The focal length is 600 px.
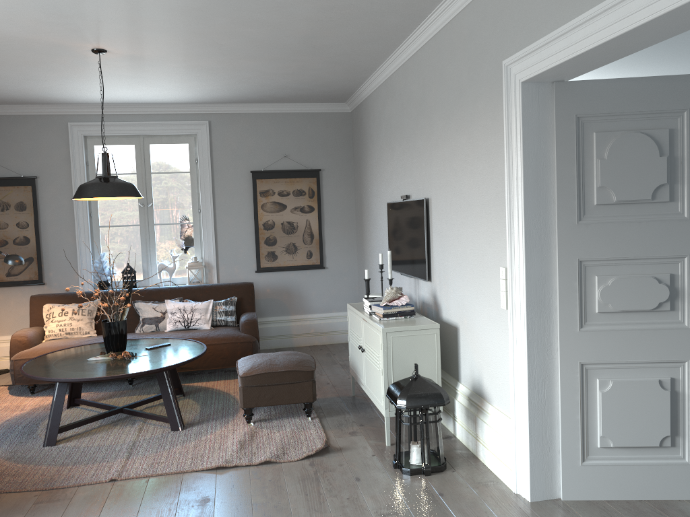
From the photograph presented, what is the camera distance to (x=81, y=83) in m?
5.30

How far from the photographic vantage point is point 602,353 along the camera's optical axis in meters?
2.93

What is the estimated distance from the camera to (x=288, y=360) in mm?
4328

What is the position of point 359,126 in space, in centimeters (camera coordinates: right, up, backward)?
(16, 139, -645)

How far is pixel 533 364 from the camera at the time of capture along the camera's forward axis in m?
2.94

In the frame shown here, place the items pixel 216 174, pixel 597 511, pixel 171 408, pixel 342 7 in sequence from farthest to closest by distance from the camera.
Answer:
pixel 216 174, pixel 171 408, pixel 342 7, pixel 597 511

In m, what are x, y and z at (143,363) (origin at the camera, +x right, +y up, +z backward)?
(-1.41, -0.77, -4.19)

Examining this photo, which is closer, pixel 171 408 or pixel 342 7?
pixel 342 7

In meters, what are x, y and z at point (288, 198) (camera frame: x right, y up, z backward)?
(-0.63, 0.63, -6.71)

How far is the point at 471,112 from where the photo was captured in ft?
11.4

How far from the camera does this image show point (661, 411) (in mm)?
2910

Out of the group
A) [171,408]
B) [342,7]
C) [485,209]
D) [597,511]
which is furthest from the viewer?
[171,408]

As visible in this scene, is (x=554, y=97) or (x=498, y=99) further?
(x=498, y=99)

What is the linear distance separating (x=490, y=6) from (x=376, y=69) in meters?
2.17

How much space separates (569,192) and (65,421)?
3.88 metres

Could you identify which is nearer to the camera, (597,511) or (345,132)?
(597,511)

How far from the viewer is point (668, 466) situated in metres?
2.94

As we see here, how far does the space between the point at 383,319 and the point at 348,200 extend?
3.06 m

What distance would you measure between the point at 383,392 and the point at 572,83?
2.10 meters

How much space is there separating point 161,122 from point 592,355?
5.09 m

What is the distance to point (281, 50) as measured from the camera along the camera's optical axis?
452cm

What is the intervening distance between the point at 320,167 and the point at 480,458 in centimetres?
409

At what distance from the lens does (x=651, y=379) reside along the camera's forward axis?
9.56ft
